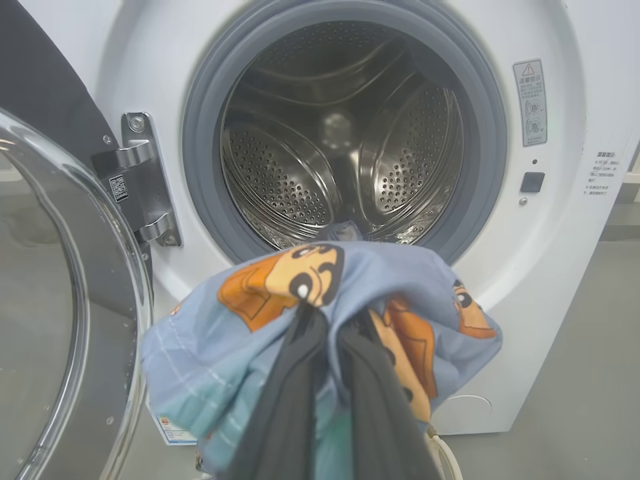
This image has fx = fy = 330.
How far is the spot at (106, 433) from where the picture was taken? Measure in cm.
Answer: Approximately 22.9 cm.
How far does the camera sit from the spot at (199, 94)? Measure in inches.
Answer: Close to 11.6 in.
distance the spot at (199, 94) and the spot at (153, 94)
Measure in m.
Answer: About 0.042 m apart.
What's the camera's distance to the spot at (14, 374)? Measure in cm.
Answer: Somewhere near 23.0 cm.
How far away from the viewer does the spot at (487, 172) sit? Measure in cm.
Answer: Close to 32.9 cm.
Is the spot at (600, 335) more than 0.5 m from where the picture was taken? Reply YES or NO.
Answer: YES
